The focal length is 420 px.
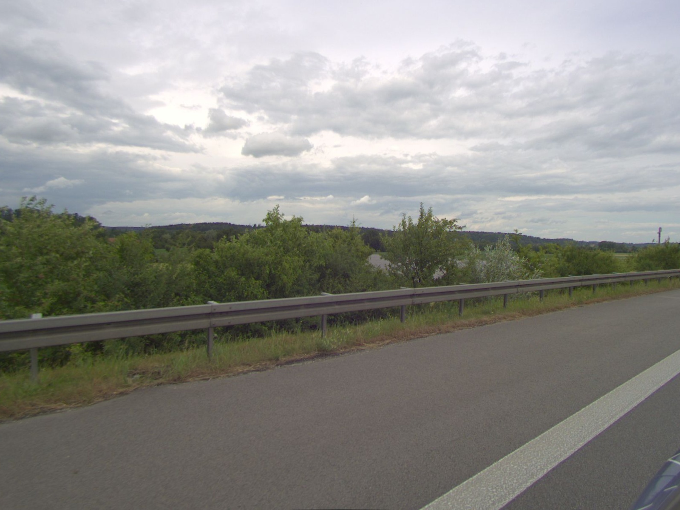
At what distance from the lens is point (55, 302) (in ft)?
23.6

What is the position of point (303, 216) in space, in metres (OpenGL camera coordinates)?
(-1.02, 1.06, -11.87)

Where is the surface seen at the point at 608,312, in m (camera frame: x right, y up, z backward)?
(6.39, -1.32, -10.01)

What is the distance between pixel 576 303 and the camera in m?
11.5

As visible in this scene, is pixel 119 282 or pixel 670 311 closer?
pixel 119 282

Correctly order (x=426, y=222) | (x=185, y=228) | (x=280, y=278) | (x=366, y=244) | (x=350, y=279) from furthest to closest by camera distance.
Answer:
(x=366, y=244), (x=426, y=222), (x=350, y=279), (x=185, y=228), (x=280, y=278)

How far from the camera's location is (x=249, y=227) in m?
12.2

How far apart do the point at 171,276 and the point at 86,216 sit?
6.67 feet

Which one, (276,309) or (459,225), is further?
(459,225)

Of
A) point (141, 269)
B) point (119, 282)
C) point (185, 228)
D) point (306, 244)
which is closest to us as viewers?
point (119, 282)

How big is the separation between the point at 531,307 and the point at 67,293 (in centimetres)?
972

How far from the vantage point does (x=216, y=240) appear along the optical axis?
10949 mm

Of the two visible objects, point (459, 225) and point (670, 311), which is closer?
point (670, 311)

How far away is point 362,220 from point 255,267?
6.77m

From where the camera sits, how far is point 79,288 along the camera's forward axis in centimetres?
746

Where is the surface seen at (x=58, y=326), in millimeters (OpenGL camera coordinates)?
(-3005, -733, -4528)

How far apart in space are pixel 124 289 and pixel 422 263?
33.4 feet

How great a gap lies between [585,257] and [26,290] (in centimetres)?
2227

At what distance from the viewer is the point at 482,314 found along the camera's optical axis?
8858 millimetres

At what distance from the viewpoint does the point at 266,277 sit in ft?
31.8

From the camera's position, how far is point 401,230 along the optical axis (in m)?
14.9

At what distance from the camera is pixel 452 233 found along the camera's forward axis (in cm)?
1548

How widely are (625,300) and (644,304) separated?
77 centimetres
